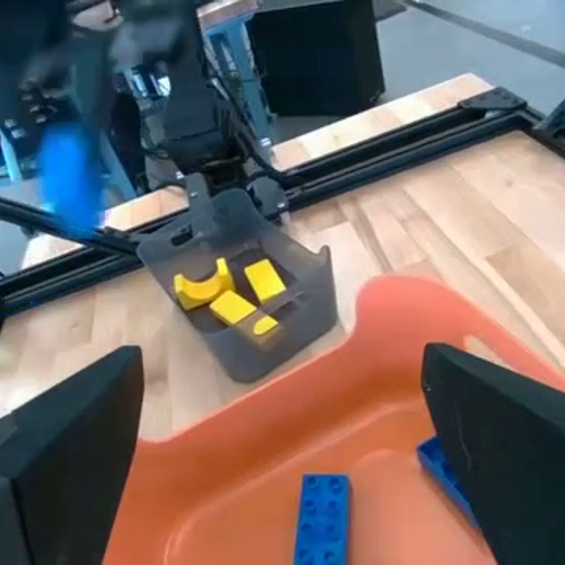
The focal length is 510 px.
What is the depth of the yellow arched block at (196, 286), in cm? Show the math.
Actual size ≈ 6.3 cm
Edges: (176, 295), (230, 274)
Size in the image = sqrt((230 - 176)^2 + (295 - 274)^2) = 58 px
Depth = focal length * actual size / size in the image = 510 * 6.3 / 58 = 55.4 cm
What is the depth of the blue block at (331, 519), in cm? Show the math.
Actual size ≈ 3.4 cm
Edges: (299, 518), (349, 520)
Size in the image = sqrt((349 - 299)^2 + (520 - 518)^2) = 50 px
Depth = focal length * actual size / size in the image = 510 * 3.4 / 50 = 34.7 cm
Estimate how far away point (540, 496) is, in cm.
6.9
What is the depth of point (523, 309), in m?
0.429
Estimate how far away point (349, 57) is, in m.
2.328
